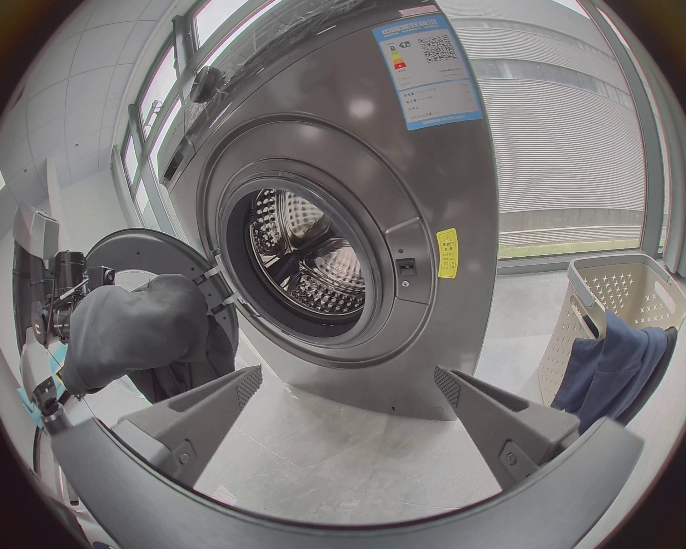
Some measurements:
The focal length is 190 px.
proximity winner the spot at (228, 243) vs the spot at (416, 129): The spot at (416, 129).
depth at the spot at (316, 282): 25.3 in.
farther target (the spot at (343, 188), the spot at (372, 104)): The spot at (343, 188).
